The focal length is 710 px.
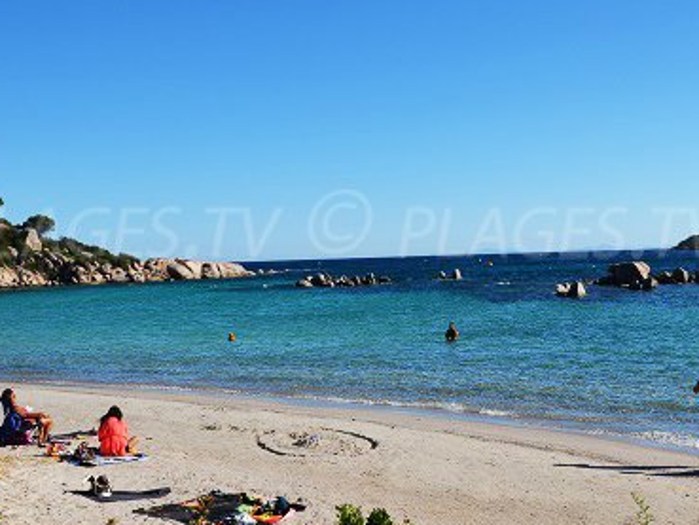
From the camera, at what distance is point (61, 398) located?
70.4ft

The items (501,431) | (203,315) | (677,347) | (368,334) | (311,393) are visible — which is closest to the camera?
(501,431)

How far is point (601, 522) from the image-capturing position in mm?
9894

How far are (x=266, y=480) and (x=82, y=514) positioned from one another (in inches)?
124

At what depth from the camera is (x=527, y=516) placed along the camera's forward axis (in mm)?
10208

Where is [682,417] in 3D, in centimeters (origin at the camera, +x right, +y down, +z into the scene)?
(820, 383, 1696)

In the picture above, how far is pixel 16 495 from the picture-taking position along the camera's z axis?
10331 mm

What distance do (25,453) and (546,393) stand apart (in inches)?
545

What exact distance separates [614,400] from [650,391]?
1.78 meters

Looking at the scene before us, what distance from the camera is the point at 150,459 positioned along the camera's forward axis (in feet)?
43.6

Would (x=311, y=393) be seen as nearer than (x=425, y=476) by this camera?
No

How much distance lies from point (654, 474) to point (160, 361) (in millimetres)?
23945

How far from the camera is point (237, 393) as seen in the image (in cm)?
2341

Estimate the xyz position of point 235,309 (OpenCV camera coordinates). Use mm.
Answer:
(-9634, 4095, 61401)

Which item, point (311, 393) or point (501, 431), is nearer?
point (501, 431)

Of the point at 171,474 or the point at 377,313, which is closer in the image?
the point at 171,474

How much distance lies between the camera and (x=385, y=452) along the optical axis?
1421cm

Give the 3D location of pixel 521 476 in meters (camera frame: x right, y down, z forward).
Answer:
(3.04, 3.78, 12.32)

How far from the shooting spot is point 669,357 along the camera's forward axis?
2592cm

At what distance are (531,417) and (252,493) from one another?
9.33m

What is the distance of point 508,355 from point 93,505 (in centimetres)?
2101

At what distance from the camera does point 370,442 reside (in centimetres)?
1506

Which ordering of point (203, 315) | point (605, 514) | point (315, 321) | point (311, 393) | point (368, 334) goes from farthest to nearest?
point (203, 315)
point (315, 321)
point (368, 334)
point (311, 393)
point (605, 514)
